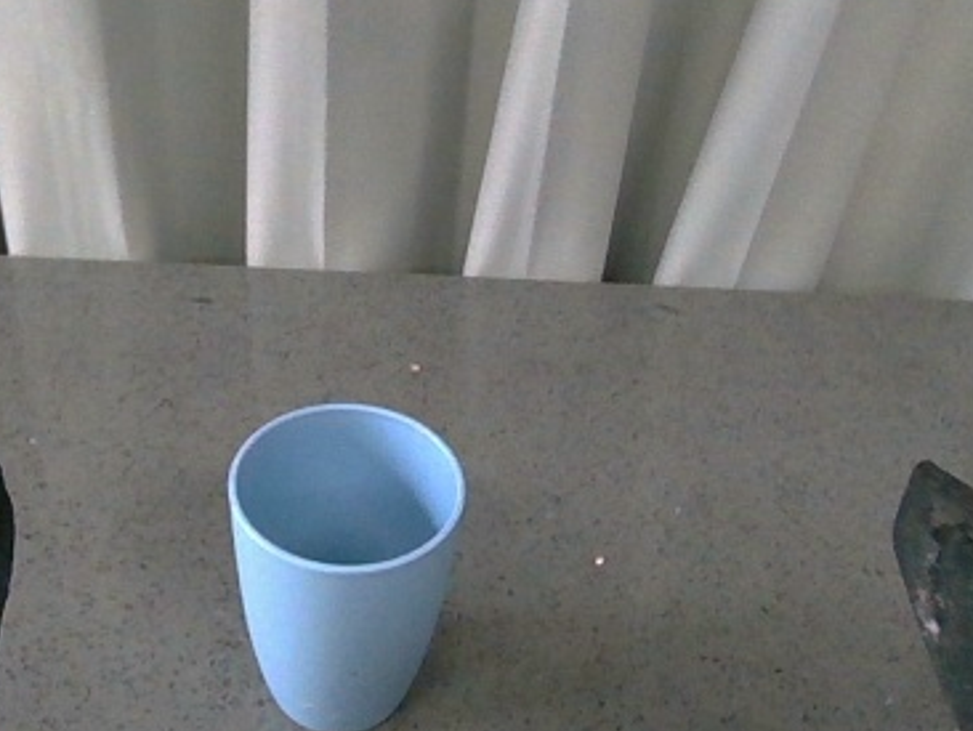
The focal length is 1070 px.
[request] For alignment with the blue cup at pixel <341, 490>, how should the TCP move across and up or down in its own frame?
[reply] Left 10 millimeters; down 196 millimeters
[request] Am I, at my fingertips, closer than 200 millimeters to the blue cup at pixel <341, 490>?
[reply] No
